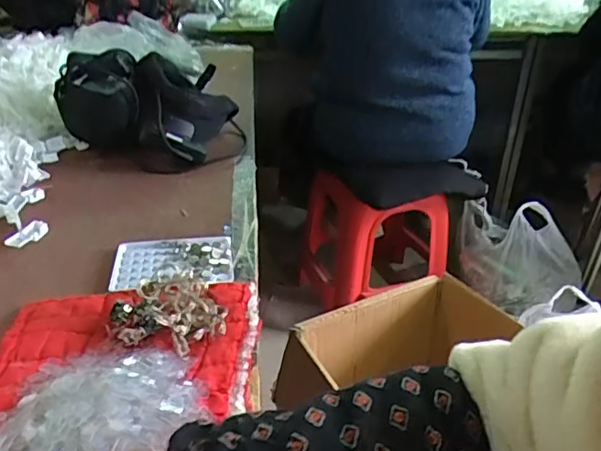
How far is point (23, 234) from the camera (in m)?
0.65
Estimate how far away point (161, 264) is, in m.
0.61
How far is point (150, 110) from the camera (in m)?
0.85
